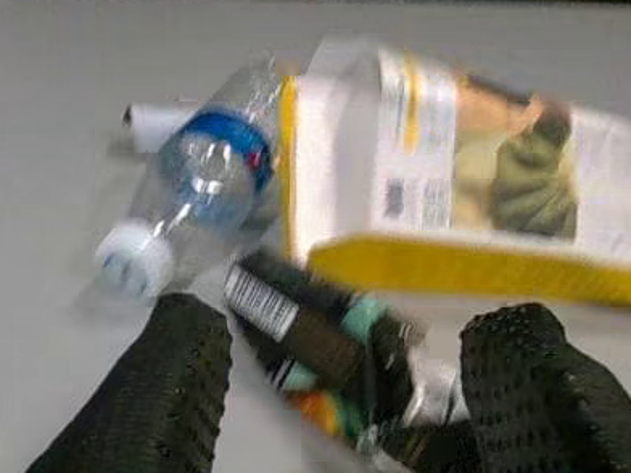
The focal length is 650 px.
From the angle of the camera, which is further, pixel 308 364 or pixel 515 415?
pixel 308 364

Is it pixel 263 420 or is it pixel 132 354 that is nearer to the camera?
pixel 132 354

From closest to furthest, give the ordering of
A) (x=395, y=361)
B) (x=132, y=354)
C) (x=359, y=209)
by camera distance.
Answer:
1. (x=132, y=354)
2. (x=395, y=361)
3. (x=359, y=209)

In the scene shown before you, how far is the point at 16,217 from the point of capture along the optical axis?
0.298m

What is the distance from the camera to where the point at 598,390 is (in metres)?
0.073

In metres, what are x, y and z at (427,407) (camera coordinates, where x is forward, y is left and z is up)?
(0.184, -0.032, -0.049)

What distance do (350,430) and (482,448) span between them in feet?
0.338

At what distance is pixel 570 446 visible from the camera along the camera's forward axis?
6.8 centimetres

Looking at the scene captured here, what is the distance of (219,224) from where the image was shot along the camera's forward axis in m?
0.275

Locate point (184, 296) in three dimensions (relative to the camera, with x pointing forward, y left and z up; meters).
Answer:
(0.096, 0.019, -0.009)

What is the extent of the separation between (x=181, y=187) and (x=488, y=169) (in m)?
0.124

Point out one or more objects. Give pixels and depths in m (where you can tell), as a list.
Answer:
- clear plastic bottle (197, 184)
- crushed dark foil wrapper (343, 372): 0.201 m
- yellow cardboard box (511, 200): 0.263 m

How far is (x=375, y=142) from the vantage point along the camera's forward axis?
265 mm

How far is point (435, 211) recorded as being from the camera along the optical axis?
0.259m

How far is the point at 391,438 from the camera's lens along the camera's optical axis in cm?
18.2

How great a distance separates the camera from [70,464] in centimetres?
6.2

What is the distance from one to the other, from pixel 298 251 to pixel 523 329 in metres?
0.171

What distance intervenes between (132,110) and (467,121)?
179mm
